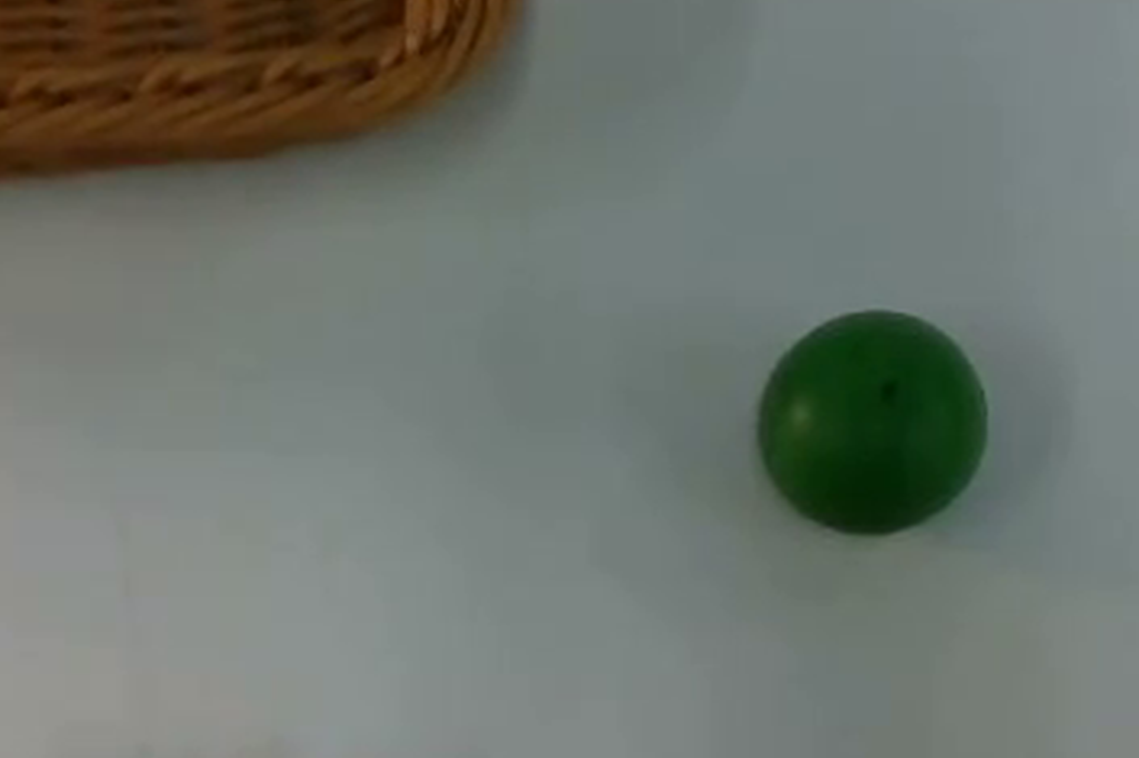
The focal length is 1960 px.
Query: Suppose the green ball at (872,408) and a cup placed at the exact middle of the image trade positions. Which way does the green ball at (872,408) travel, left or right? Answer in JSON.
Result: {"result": "left"}
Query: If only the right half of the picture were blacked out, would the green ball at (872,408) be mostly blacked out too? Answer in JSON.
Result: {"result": "yes"}
